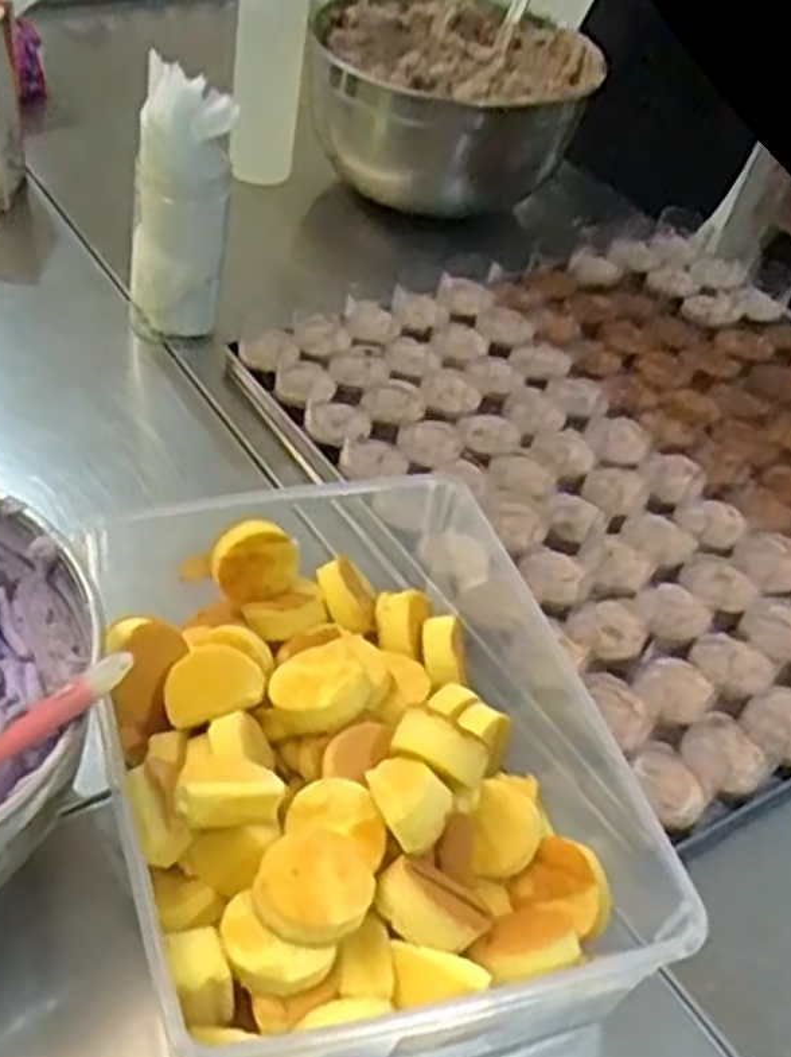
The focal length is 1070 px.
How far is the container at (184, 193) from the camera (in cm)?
99.0
